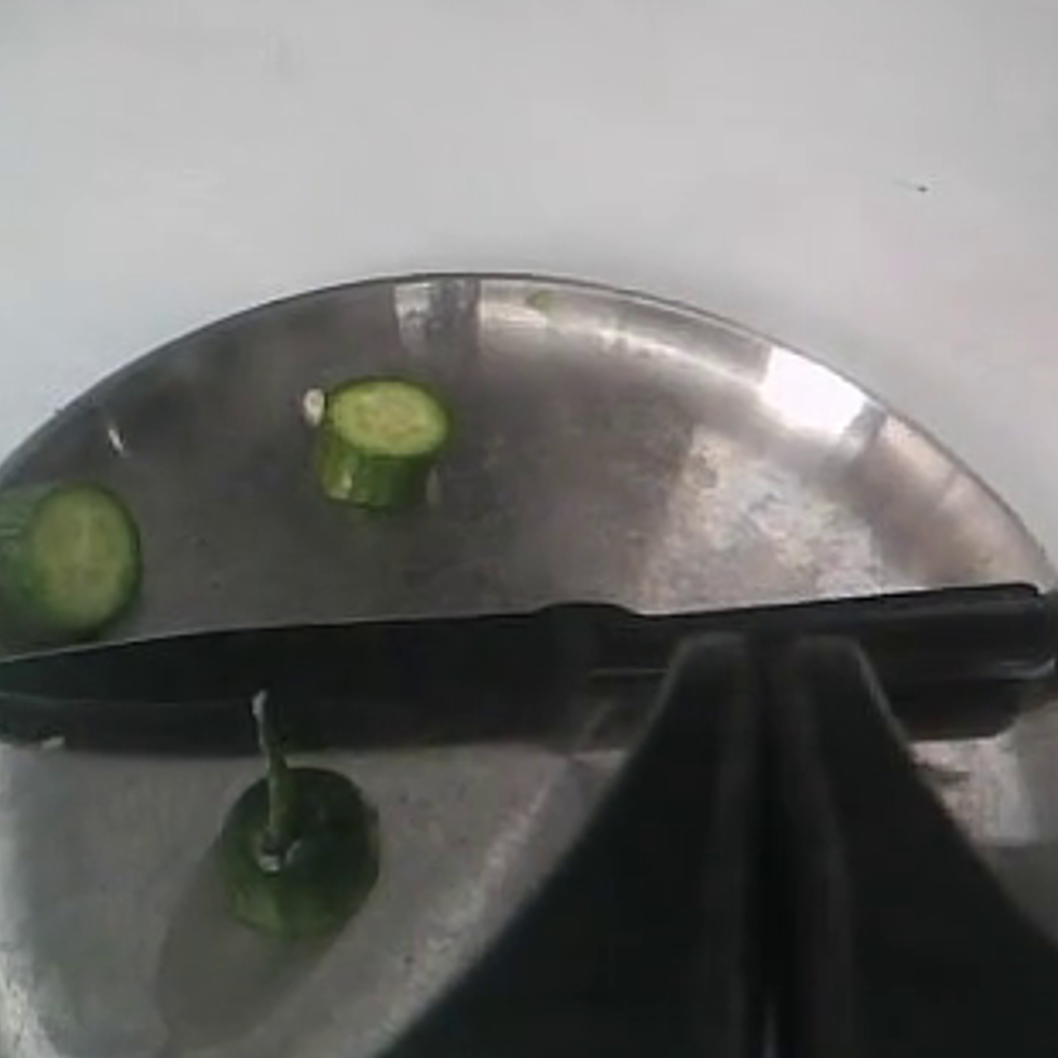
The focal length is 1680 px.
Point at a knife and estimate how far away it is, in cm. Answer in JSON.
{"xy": [960, 653], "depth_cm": 39.2}
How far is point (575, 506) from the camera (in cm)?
40.3
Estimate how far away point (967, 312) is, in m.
0.500
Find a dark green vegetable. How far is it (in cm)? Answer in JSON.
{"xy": [63, 558], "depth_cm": 35.0}
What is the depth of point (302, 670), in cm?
35.1
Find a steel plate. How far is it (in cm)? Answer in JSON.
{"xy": [656, 459], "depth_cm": 42.1}
